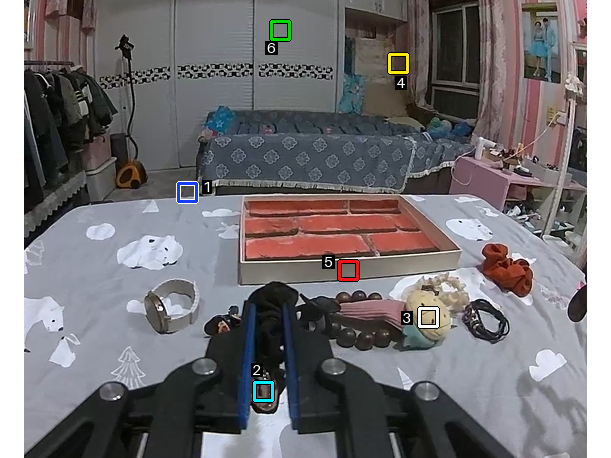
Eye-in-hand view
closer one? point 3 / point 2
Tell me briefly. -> Point 2, by the look of it.
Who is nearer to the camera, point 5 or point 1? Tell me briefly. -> point 5
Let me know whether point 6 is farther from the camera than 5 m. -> No.
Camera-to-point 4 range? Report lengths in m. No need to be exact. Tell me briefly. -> Depth: 3.5 m.
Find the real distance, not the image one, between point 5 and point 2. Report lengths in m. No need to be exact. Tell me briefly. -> Estimated: 0.3 m.
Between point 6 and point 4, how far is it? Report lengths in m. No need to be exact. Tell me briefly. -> Estimated: 1.6 m.
